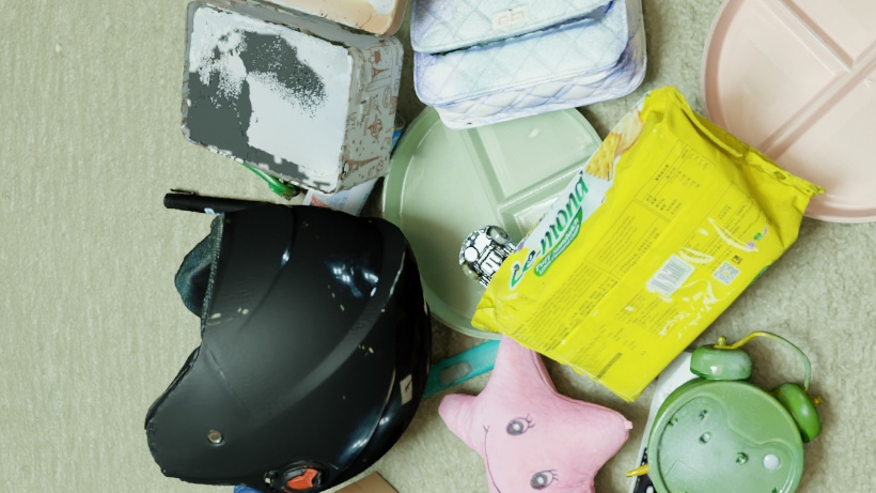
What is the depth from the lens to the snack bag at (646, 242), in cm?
74.7
